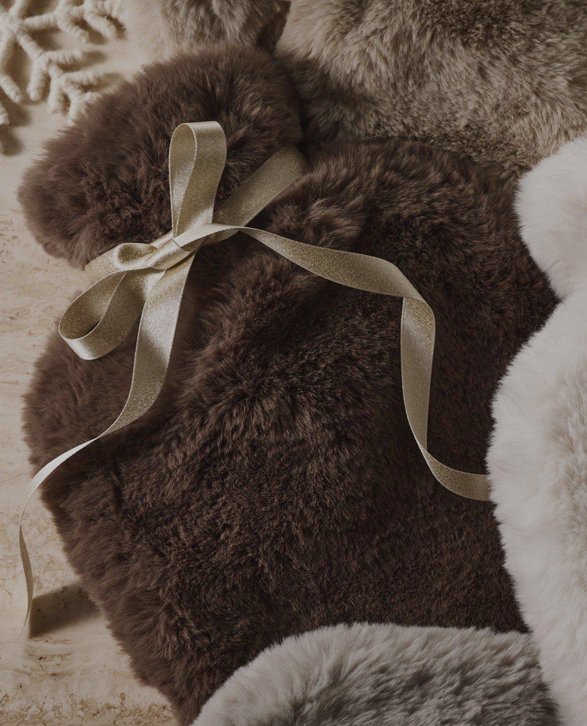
1. Distance of the gold satin ribbon at pixel (168, 277) from the lens?
About 37.8 cm
2. Distance of point (302, 8) from the lens?
About 39.6 cm
3. Distance of point (459, 355) from the lens?
About 38.7 cm
4. Distance of point (471, 59) from the lens?
About 38.1 cm
5. Distance of point (385, 135) from the lens?
About 41.2 cm
